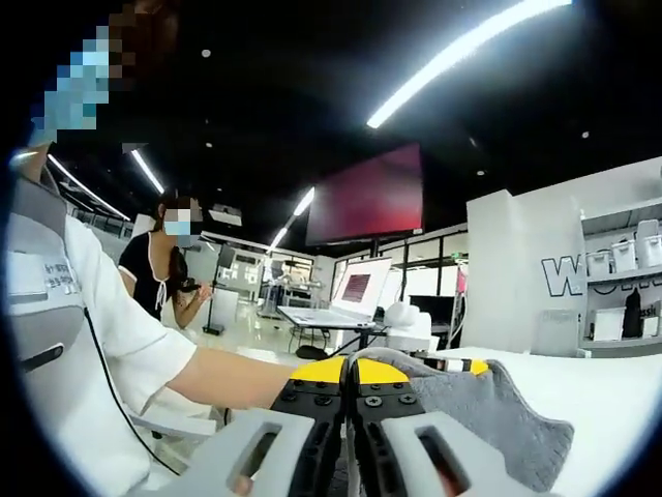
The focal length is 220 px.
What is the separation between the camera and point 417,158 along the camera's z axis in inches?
26.79

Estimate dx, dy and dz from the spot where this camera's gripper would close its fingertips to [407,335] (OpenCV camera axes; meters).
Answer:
(0.081, 0.056, 0.168)

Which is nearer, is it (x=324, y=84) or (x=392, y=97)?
(x=392, y=97)

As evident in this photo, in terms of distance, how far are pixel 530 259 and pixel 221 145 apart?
171.88 inches

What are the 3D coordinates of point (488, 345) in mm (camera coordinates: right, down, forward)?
(1758, 1043, 2068)

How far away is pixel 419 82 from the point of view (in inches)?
46.26

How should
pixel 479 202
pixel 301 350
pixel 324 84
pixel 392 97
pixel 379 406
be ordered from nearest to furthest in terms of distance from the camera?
pixel 379 406 → pixel 301 350 → pixel 392 97 → pixel 324 84 → pixel 479 202

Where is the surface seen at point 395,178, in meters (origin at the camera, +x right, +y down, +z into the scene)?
(0.188, -0.290, 0.734)

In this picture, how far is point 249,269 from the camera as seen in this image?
17.053 ft

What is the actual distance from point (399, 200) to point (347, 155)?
2243 mm

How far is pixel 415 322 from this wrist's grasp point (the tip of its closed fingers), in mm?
208

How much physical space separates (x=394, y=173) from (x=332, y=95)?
5.390ft

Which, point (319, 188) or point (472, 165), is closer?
point (319, 188)

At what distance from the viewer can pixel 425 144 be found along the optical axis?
212.1 cm

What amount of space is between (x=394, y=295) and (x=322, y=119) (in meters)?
3.975

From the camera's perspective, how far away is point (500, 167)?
6.541 feet

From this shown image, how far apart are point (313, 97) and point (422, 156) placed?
1.755m

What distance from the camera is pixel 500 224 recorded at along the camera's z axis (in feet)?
7.485

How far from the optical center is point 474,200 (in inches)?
106.57

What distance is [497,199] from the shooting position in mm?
2356

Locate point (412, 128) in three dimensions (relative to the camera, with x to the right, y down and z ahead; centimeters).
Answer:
(73.5, -139.7, 195.7)

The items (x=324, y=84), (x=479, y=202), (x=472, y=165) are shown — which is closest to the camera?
(x=324, y=84)

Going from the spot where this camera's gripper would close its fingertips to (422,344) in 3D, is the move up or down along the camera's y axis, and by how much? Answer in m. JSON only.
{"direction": "down", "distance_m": 0.070}

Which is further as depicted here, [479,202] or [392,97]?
[479,202]

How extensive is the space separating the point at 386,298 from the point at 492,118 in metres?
4.378

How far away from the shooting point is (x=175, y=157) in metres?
2.580

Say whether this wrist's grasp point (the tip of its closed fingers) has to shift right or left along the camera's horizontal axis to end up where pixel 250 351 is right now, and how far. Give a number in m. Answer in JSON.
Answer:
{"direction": "left", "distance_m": 0.282}
